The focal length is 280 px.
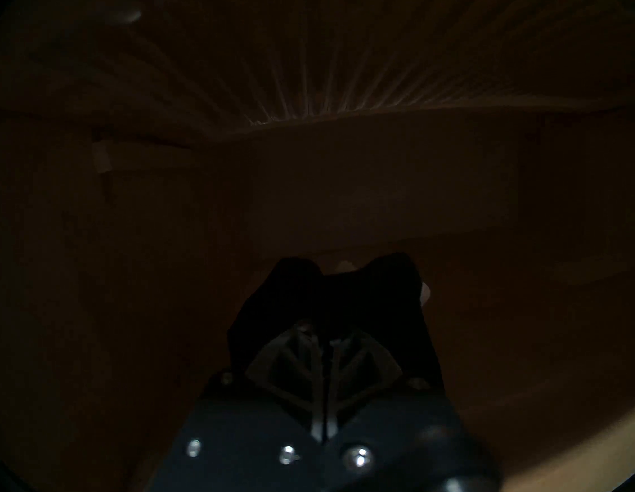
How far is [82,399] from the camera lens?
3.81 inches

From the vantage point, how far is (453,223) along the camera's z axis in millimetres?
361

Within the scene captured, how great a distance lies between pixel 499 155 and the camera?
1.091ft

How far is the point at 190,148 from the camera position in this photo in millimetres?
242

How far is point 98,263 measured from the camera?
0.415 feet

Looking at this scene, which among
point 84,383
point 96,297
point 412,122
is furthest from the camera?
point 412,122

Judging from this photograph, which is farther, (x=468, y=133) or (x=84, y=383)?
(x=468, y=133)

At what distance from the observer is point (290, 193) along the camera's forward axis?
34.9 centimetres

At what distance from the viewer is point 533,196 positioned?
318 mm

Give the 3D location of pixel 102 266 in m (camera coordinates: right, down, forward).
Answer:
(-0.110, 0.010, 0.129)

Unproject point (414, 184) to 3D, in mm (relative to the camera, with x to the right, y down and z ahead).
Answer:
(127, -80, 347)

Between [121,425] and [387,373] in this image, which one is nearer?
[387,373]

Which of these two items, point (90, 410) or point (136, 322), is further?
point (136, 322)

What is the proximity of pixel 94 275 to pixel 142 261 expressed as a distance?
0.135 feet

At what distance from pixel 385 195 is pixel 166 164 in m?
0.25

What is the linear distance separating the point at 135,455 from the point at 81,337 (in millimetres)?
68

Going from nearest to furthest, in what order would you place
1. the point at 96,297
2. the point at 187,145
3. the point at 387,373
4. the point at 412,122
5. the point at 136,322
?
the point at 387,373 → the point at 96,297 → the point at 136,322 → the point at 187,145 → the point at 412,122

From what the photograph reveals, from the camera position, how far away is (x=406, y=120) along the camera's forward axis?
32.3 centimetres

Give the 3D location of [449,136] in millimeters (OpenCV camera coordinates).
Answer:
(167, -140, 328)

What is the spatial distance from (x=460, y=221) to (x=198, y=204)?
32.6 centimetres

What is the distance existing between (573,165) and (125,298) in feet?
1.37

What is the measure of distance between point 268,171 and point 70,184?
24.3 centimetres

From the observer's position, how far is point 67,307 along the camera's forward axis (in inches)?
4.00
